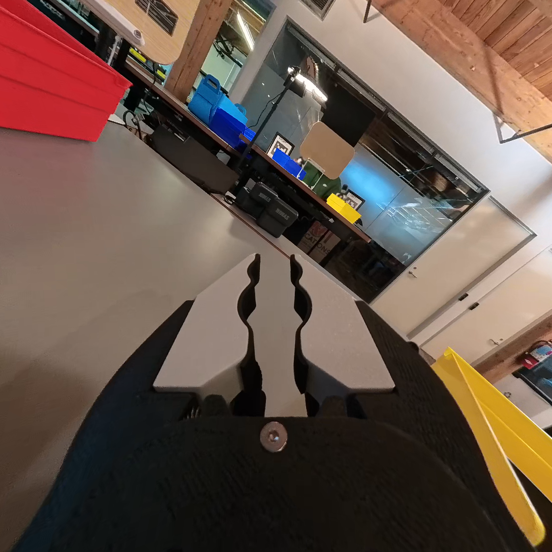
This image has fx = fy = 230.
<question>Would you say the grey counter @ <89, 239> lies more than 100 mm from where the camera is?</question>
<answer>yes</answer>
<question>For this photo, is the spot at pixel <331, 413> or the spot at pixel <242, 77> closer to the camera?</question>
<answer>the spot at pixel <331, 413></answer>
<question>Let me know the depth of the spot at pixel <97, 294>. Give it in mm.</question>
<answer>165 mm</answer>
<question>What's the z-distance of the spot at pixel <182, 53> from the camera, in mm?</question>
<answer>2303 mm</answer>
